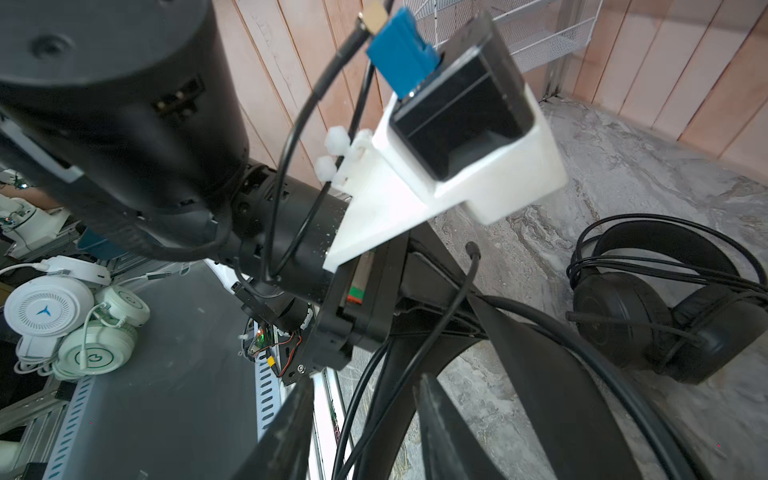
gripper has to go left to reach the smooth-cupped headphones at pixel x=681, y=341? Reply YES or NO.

NO

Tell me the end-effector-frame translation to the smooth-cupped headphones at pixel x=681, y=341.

30.0cm to the right, 10.9cm down, 11.9cm forward

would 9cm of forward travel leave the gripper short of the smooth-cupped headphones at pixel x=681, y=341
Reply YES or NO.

YES

